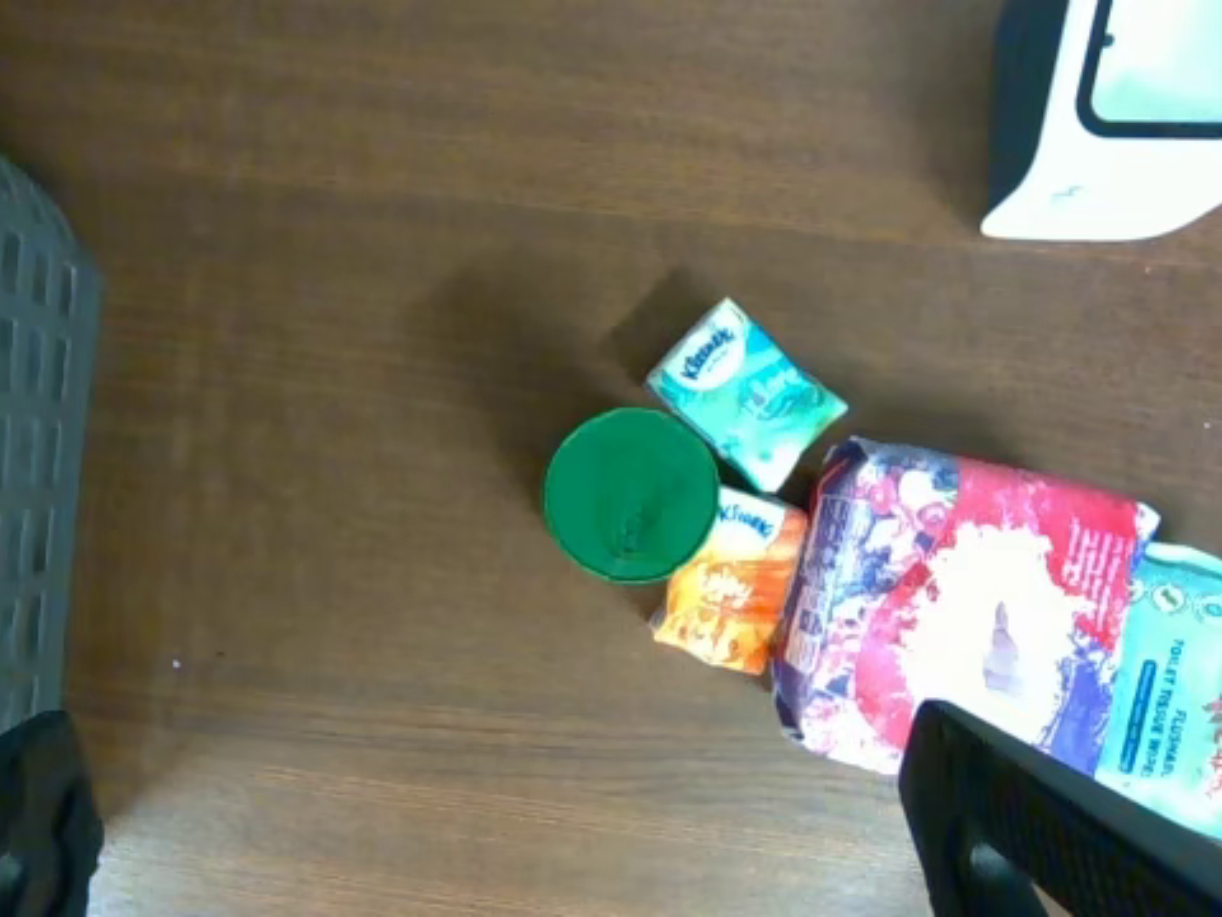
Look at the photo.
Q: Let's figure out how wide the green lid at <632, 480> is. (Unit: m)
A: 0.065 metres
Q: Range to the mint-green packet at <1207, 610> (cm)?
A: 34.5 centimetres
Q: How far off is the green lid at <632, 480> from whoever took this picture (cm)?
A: 31.0 centimetres
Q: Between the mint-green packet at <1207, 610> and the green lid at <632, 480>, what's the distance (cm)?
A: 25.7 centimetres
